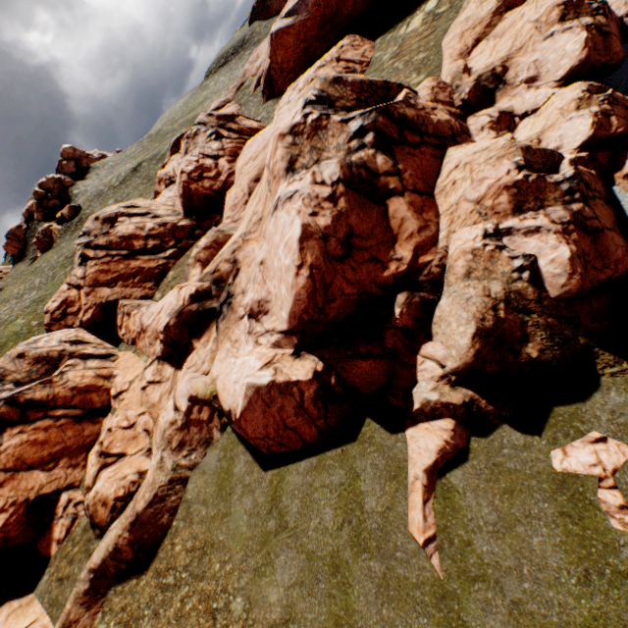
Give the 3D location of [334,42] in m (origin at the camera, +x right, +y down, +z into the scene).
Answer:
(2.54, -34.29, 39.69)

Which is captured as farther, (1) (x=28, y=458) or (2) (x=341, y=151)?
(1) (x=28, y=458)

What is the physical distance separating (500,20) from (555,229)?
18082 mm

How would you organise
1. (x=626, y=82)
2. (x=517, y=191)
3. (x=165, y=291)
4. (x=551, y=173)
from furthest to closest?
(x=165, y=291) > (x=626, y=82) > (x=551, y=173) > (x=517, y=191)

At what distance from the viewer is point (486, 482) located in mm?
8898

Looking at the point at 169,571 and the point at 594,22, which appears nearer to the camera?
the point at 169,571

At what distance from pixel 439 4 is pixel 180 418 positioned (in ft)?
132

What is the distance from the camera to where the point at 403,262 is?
12.1 metres

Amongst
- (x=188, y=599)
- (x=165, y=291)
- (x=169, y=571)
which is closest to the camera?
(x=188, y=599)

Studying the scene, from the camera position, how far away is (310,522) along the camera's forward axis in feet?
35.8

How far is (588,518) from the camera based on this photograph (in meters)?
7.59

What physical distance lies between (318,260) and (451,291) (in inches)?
191

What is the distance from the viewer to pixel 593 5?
14453mm

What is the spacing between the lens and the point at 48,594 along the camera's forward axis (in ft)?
52.2

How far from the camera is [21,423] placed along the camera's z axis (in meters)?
19.9

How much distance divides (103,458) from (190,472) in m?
6.40

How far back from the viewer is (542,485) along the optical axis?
27.2 feet

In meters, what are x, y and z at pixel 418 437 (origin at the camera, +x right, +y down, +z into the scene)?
(3.41, 4.02, 10.26)

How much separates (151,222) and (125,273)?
5.81 metres

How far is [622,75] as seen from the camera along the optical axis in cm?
1420

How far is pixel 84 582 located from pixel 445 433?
1742 cm

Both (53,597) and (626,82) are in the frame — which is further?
(53,597)

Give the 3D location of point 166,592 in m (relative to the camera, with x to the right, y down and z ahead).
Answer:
(-5.90, 11.12, 12.55)
